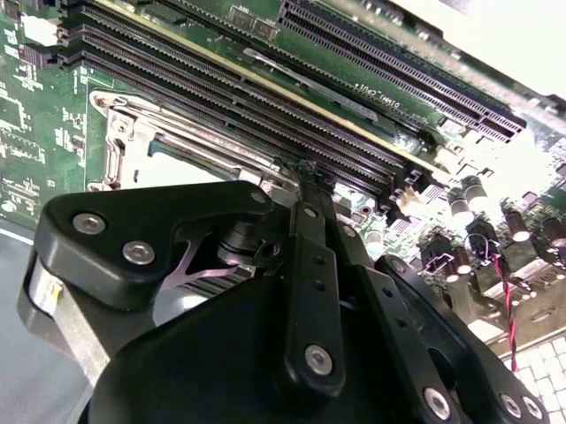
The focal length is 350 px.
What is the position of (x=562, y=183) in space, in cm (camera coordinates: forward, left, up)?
(13.8, -11.2, 1.1)

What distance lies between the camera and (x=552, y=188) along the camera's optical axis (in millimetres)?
140

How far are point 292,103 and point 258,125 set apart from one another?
0.018 m

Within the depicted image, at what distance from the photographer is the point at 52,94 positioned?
0.151 m

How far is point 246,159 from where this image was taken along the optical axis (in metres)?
0.153

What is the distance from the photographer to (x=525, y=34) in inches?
1.91

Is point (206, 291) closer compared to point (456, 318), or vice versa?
point (456, 318)

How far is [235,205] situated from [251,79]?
5.2cm

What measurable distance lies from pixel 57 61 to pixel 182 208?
8.3 cm

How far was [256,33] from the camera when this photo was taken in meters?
0.120

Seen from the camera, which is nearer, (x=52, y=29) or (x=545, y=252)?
(x=52, y=29)

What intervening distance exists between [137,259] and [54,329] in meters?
0.027

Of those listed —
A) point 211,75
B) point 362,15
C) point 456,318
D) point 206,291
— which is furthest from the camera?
point 206,291

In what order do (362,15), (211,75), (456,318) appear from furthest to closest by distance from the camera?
1. (211,75)
2. (456,318)
3. (362,15)

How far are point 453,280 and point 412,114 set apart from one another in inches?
3.38

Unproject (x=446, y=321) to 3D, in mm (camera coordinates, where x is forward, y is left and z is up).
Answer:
(97, -46, -31)

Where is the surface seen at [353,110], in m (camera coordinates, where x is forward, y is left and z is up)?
(0.113, -0.023, 0.032)

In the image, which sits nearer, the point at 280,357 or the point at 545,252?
the point at 280,357

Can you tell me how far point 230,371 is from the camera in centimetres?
6.2

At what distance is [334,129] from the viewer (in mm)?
134

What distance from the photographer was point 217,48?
0.107 metres

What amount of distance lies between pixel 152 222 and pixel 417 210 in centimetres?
10.1

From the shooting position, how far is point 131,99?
144 millimetres
